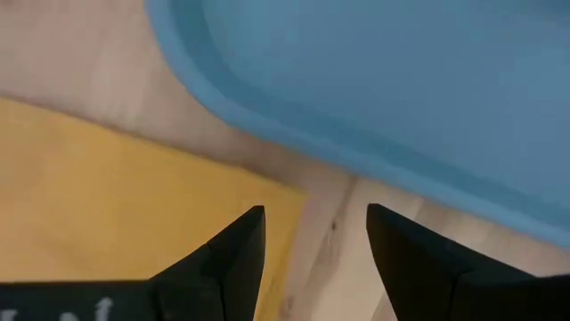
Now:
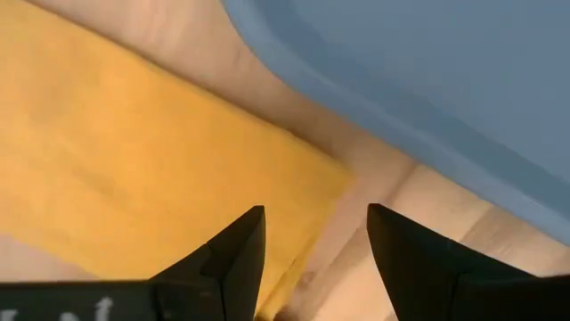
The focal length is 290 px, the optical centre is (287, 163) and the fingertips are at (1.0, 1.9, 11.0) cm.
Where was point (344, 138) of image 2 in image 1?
[293, 169]
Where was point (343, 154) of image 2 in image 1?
[295, 182]
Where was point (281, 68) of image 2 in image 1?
[231, 117]
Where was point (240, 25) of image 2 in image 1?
[193, 90]
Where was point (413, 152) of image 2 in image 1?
[360, 168]
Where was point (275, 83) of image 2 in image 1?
[229, 131]
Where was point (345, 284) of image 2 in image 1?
[322, 304]
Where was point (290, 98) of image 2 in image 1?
[243, 141]
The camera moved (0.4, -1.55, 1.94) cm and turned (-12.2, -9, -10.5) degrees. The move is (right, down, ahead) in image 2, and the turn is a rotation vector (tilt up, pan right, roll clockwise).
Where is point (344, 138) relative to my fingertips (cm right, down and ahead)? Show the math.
In image 1: (293, 169)
Lens distortion: small
With the camera's turn undone = (293, 169) rotated by (12.2, 9, 10.5) degrees = (344, 112)
Parallax in y = 112 - 138 = -26 px
Pixels from centre = 112 - 163 = -51 px
Depth = (focal length × move down - pixels from centre × move ahead) / parallax = (290 × (-1.55) - (-51) × 1.94) / (-26) = (-449.5 - (-98.94)) / (-26) = -350.56 / (-26) = 13.5 cm
Right of the camera = (x - centre x) × depth / focal length = (344 - 287) × 13.5 / 290 = 2.7 cm
Down from the camera = (y - centre y) × depth / focal length = (138 - 163) × 13.5 / 290 = -1.2 cm
Offset = (right, down, depth) - fingertips = (2.7, -1.2, 13.5) - (1.0, 1.9, 11.0) = (1.7, -3.1, 2.5) cm
Between the fingers? no
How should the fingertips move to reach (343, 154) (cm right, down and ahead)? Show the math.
In image 1: (295, 182)
Lens distortion: small
With the camera's turn undone = (295, 182) rotated by (12.2, 9, 10.5) degrees = (343, 125)
Parallax in y = 125 - 154 = -29 px
Pixels from centre = 125 - 163 = -38 px
Depth = (focal length × move down - pixels from centre × move ahead) / parallax = (290 × (-1.55) - (-38) × 1.94) / (-29) = (-449.5 - (-73.72)) / (-29) = -375.78 / (-29) = 13.0 cm
Right of the camera = (x - centre x) × depth / focal length = (343 - 287) × 13.0 / 290 = 2.5 cm
Down from the camera = (y - centre y) × depth / focal length = (154 - 163) × 13.0 / 290 = -0.4 cm
Offset = (right, down, depth) - fingertips = (2.5, -0.4, 13.0) - (1.0, 1.9, 11.0) = (1.5, -2.3, 2.0) cm
Between the fingers? no
